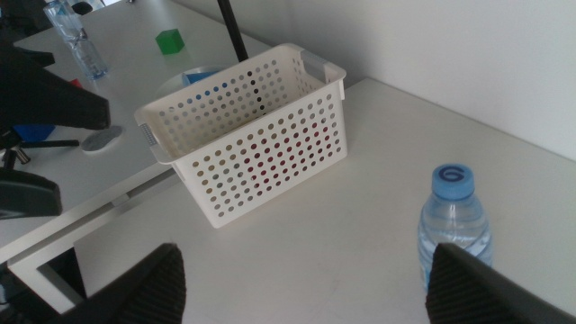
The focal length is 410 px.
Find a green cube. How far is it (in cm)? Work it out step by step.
Position in the image: (168, 40)
Edges: (165, 30), (175, 53)
Apparent size = √((175 − 165)² + (53 − 30)²) = 25 px
Actual size ≈ 7.2 cm
Depth = focal length × actual size / apparent size = 410 × 7.2 / 25 = 118.1 cm
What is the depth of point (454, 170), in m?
0.333
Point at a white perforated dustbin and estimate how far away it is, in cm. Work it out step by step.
Position in the image: (253, 135)
Edges: (175, 170), (345, 76)
Apparent size = √((345 − 175)² + (170 − 76)²) = 194 px
Actual size ≈ 25.1 cm
Depth = focal length × actual size / apparent size = 410 × 25.1 / 194 = 53.0 cm
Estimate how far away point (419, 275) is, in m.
0.452
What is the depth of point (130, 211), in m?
0.674
